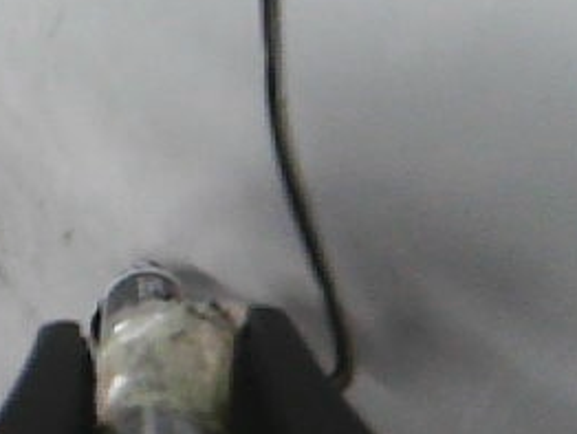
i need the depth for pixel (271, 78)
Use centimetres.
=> 16.2 centimetres
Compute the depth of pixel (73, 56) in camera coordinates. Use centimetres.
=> 18.3 centimetres
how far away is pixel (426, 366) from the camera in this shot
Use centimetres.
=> 16.6 centimetres
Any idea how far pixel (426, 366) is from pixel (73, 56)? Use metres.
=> 0.077 metres
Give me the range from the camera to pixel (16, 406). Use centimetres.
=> 9.3 centimetres
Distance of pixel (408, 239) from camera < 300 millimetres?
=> Yes
